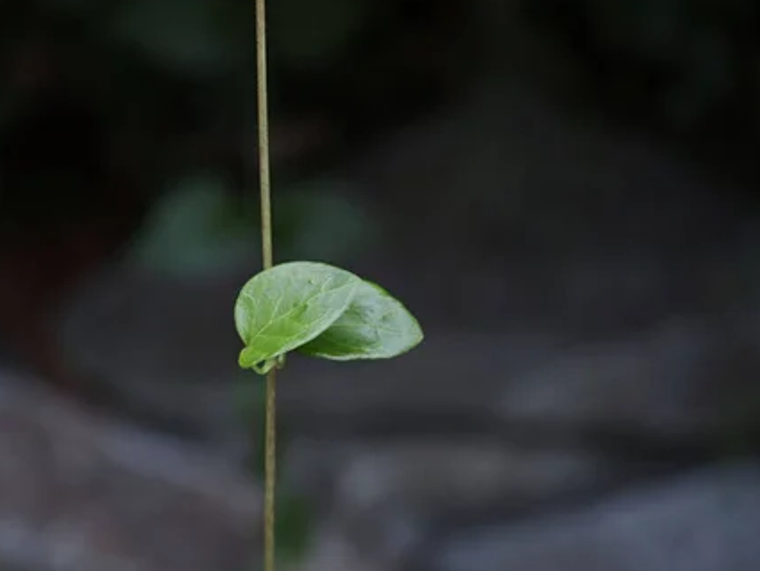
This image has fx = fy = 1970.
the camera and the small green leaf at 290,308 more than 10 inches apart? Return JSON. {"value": true}
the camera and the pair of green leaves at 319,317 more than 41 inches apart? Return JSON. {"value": false}
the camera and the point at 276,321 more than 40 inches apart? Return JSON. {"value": false}
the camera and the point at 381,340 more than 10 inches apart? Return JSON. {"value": true}
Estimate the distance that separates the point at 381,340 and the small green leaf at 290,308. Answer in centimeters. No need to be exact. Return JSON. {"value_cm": 3}
